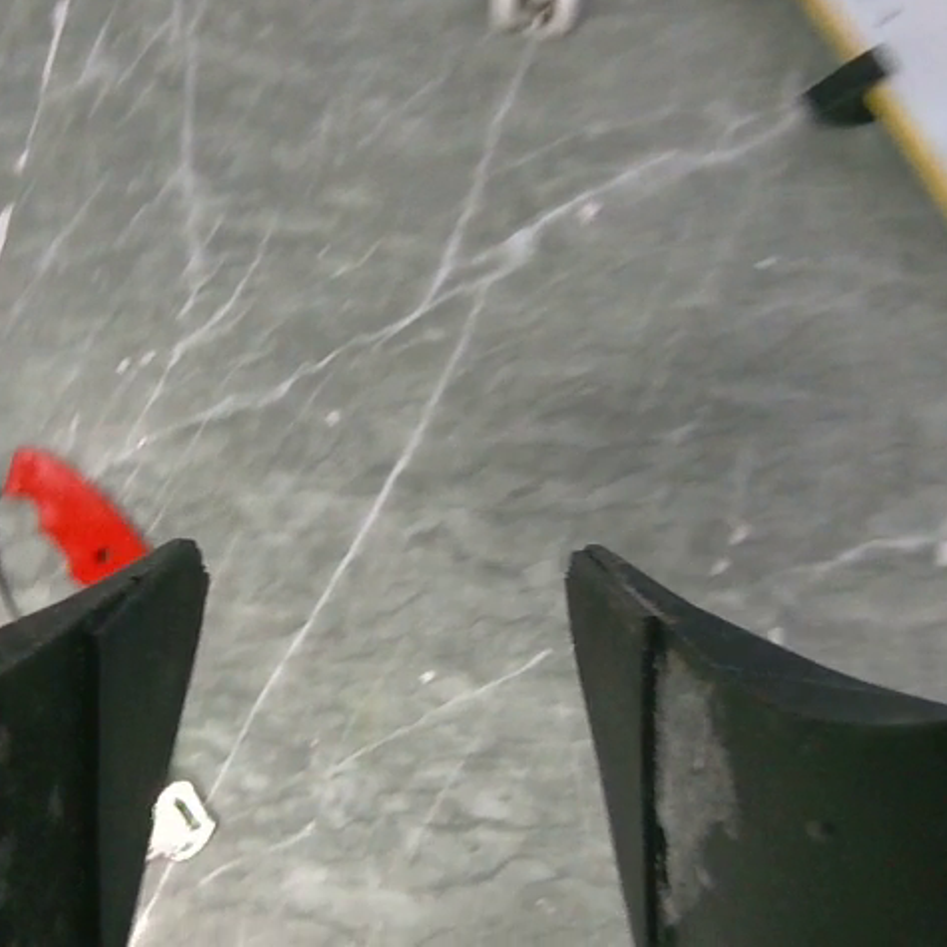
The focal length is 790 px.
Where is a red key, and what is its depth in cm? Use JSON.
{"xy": [72, 519], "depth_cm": 31.3}
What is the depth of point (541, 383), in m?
0.317
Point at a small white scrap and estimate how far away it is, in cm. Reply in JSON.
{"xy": [178, 818], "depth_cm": 28.3}
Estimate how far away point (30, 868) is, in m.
0.083
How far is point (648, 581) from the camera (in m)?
0.116
